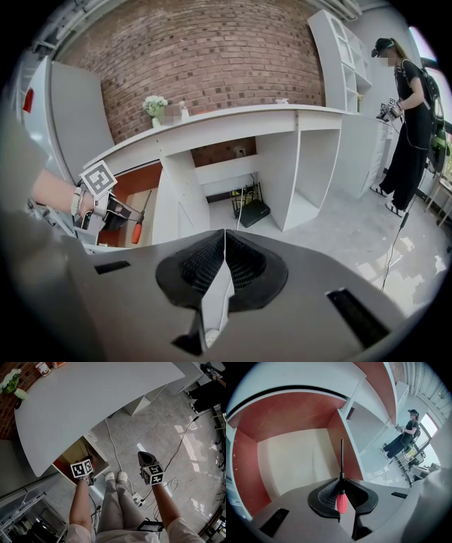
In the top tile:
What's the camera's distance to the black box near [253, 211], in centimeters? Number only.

82.3

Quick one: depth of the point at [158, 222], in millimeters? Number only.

253

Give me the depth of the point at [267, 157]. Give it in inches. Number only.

26.5

